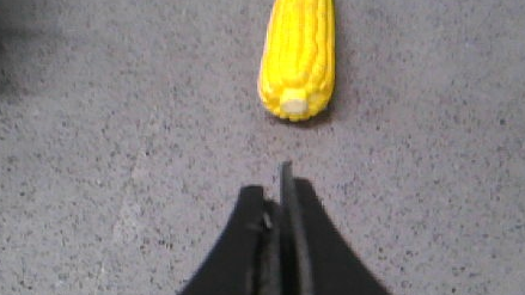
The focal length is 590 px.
Question: Fingertips to the corn: how far in inches? A rough figure will do. Digits only.
Answer: 10

